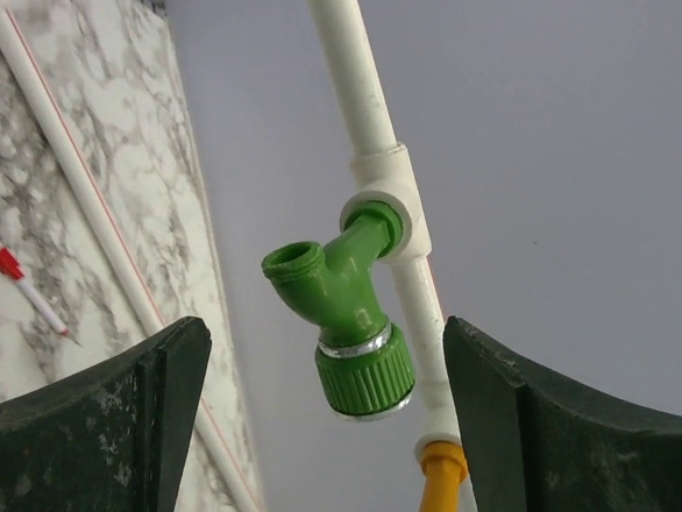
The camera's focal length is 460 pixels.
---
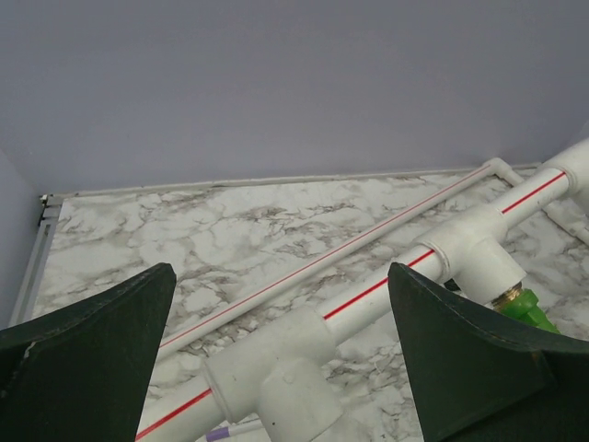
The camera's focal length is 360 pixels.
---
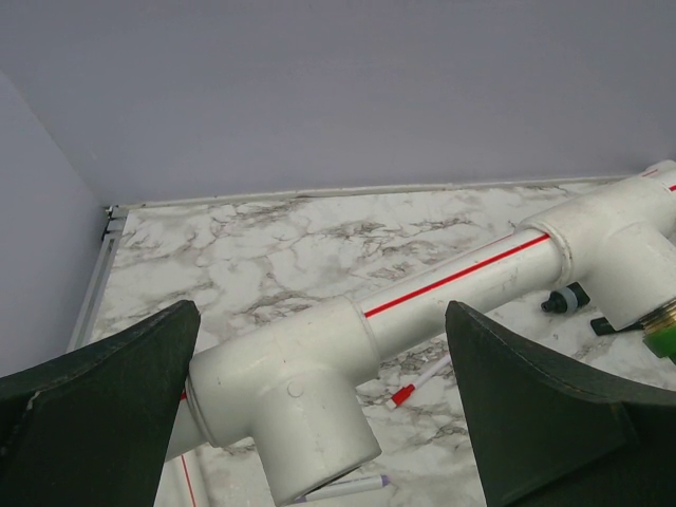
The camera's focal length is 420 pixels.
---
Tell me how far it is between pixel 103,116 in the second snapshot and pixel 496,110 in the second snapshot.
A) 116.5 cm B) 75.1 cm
B)
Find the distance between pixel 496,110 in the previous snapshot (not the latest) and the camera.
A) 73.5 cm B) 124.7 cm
A)
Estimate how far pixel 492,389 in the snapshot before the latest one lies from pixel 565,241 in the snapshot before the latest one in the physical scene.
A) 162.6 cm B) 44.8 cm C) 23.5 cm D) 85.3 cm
D)
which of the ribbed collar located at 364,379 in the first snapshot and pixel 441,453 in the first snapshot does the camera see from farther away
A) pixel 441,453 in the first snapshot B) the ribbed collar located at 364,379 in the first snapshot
A)
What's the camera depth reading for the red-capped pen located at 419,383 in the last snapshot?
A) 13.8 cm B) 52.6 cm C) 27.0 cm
B)
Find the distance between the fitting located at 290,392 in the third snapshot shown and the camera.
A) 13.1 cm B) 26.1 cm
A)
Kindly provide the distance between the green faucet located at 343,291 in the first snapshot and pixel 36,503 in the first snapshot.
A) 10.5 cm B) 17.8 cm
A)
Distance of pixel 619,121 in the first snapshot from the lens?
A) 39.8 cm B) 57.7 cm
B)
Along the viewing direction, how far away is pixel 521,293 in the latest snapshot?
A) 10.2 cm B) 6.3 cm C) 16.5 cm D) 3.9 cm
C)
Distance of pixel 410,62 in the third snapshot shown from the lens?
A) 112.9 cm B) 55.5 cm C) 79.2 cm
B)
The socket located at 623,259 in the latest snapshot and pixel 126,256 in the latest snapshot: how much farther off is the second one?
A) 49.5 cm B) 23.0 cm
A)
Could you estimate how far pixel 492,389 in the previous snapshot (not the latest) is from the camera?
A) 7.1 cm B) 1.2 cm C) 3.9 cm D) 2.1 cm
A)
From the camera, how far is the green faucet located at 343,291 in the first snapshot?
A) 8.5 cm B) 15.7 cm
B)
